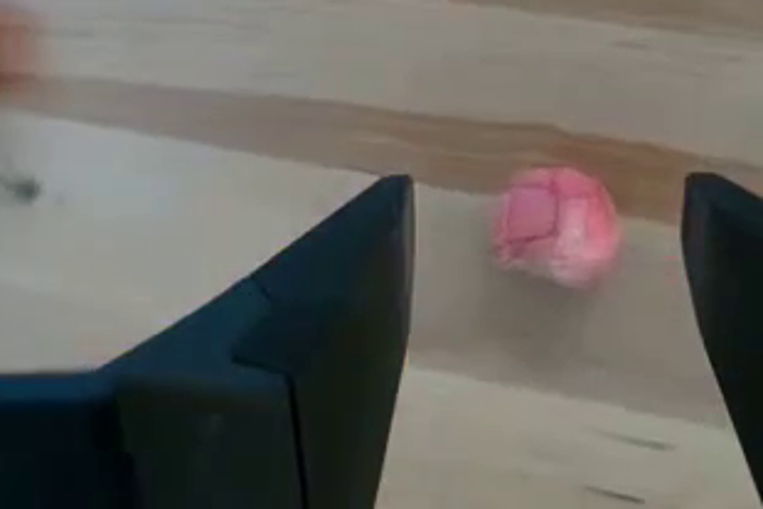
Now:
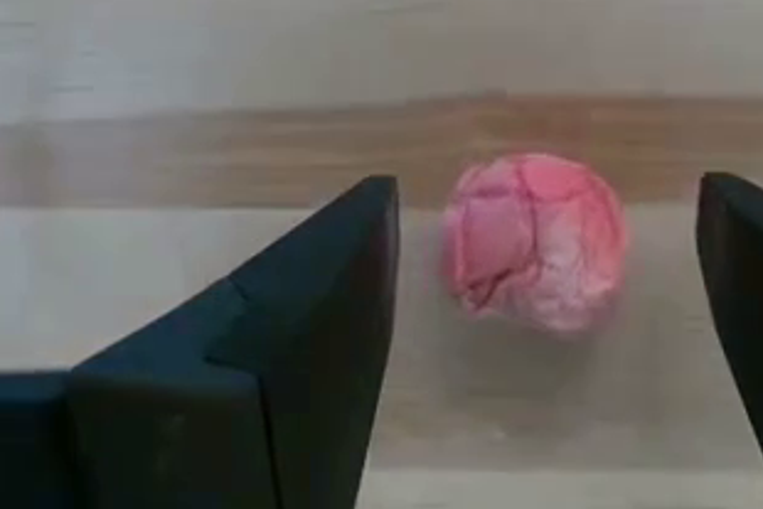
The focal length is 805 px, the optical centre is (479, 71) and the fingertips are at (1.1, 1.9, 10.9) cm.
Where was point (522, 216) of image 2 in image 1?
[550, 204]
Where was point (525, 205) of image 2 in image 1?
[553, 197]
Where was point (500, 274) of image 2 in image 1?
[530, 237]
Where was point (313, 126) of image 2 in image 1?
[423, 126]
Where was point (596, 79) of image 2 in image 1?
[618, 127]
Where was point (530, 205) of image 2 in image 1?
[556, 198]
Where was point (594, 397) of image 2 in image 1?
[585, 339]
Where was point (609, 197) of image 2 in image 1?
[608, 204]
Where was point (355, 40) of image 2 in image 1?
[461, 74]
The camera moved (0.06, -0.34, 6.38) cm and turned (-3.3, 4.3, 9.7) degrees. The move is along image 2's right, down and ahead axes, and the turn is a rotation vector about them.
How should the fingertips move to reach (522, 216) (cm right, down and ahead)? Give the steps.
Match in image 1: (550, 204)
Lens distortion: small
Corrected for the turn = (550, 204) rotated by (3.3, -4.3, -9.7) degrees = (507, 148)
Shift in y = 148 - 216 = -68 px
Pixels from centre = 148 - 71 = 77 px
Depth = (focal length * move down - pixels from centre * move ahead) / shift = (805 * (-0.34) - 77 * 6.38) / (-68) = (-273.7 - 491.26) / (-68) = -764.96 / (-68) = 11.2 cm
Right of the camera = (x - centre x) * depth / focal length = (522 - 479) * 11.2 / 805 = 0.6 cm
Down from the camera = (y - centre y) * depth / focal length = (216 - 71) * 11.2 / 805 = 2.0 cm
From the fingertips = (right, down, depth) - fingertips = (0.6, 2.0, 11.2) - (1.1, 1.9, 10.9) = (-0.5, 0.1, 0.3) cm
Would closing now pinch that exact spot? yes
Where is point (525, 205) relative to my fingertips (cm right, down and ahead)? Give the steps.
Match in image 1: (553, 197)
Lens distortion: small
Corrected for the turn = (553, 197) rotated by (3.3, -4.3, -9.7) degrees = (508, 141)
Shift in y = 141 - 205 = -64 px
Pixels from centre = 141 - 71 = 70 px
Depth = (focal length * move down - pixels from centre * move ahead) / shift = (805 * (-0.34) - 70 * 6.38) / (-64) = (-273.7 - 446.6) / (-64) = -720.3 / (-64) = 11.3 cm
Right of the camera = (x - centre x) * depth / focal length = (525 - 479) * 11.3 / 805 = 0.6 cm
Down from the camera = (y - centre y) * depth / focal length = (205 - 71) * 11.3 / 805 = 1.9 cm
From the fingertips = (right, down, depth) - fingertips = (0.6, 1.9, 11.3) - (1.1, 1.9, 10.9) = (-0.5, 0.0, 0.4) cm
Would closing now pinch that exact spot? yes
